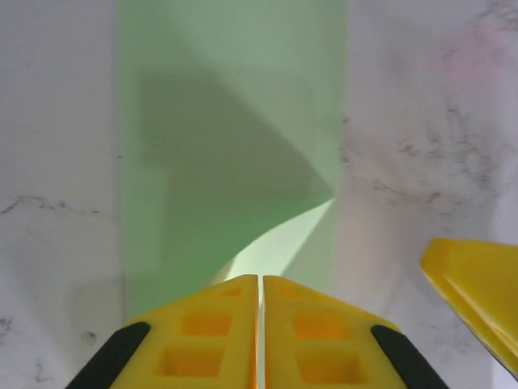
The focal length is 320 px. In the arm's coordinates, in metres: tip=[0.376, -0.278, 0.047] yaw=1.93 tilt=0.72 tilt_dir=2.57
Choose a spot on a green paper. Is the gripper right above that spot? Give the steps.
Green paper: pixel (231, 89)
Spot straight below the gripper: (212, 261)
Gap right in the image ≈ 0.008 m
Gap up in the image ≈ 0.066 m
Image right, in the arm's axes = (cos(yaw), sin(yaw)) = (cos(1.93), sin(1.93)) = (-0.352, 0.936)
Image up, in the arm's axes = (-sin(yaw), cos(yaw)) = (-0.936, -0.352)
Move = gap right × image right + gap up × image up = 0.008 × (-0.352, 0.936) + 0.066 × (-0.936, -0.352) = (-0.065, -0.016) m
Goal = tip + move = (0.376, -0.278) + (-0.065, -0.016) = (0.311, -0.294) m
Distance to move = √((-0.065)² + (-0.016)²) = 0.067 m
Lined up (within 0.02 m)? 0.067 ≥ 0.02, so no
